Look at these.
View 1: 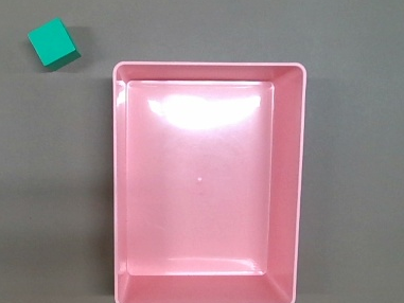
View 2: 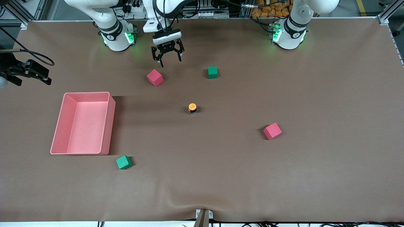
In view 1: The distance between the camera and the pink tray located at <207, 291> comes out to 57.8 centimeters.
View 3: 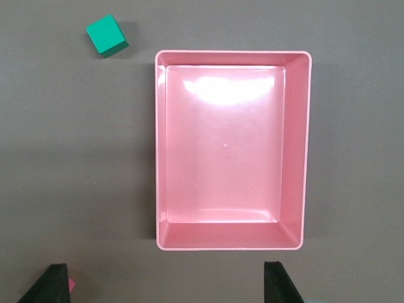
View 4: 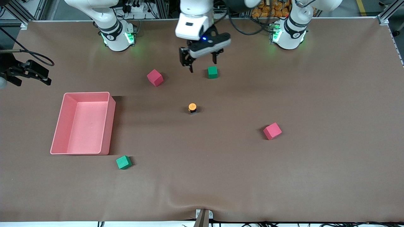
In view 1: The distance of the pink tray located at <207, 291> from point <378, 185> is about 30.6 centimeters.
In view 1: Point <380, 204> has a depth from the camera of 65.5 centimeters.
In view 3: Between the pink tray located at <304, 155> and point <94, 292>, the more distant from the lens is point <94, 292>.
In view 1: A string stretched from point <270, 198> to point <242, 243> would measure 8.1 centimeters.
